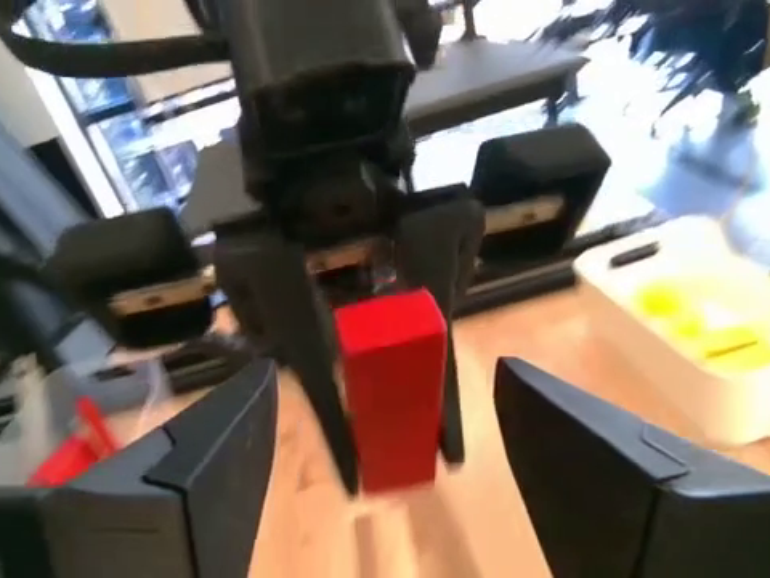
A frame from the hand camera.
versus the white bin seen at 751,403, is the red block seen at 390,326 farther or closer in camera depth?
Closer.
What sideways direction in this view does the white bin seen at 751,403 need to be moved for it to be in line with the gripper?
Left.
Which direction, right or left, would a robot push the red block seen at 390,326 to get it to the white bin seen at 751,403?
Right.
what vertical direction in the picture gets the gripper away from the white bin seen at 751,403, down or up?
Up.
